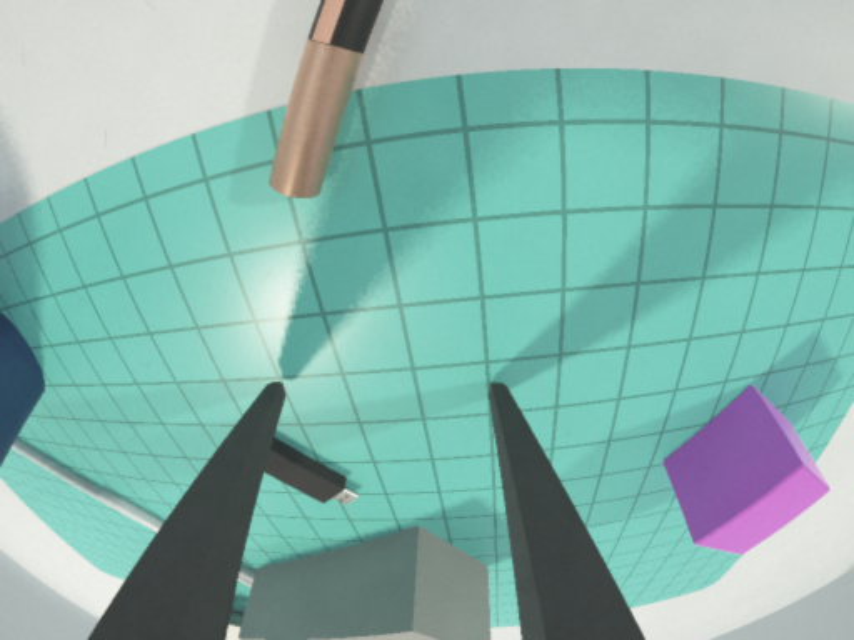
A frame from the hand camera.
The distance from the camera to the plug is 12.6 centimetres.
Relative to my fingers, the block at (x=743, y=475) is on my right.
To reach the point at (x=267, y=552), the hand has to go left.
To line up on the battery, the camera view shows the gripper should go up.
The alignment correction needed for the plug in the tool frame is 2.7 centimetres to the left and 3.6 centimetres down.
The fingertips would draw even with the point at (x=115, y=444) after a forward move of 0.9 centimetres.
